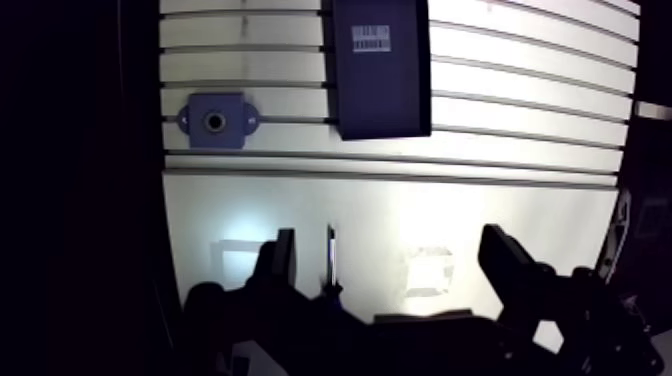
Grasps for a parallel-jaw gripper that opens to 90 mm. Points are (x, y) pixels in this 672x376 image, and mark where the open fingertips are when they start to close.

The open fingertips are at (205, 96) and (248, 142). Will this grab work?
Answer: No

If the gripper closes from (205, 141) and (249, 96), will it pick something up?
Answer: No

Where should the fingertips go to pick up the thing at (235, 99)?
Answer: [[213, 88], [216, 151]]

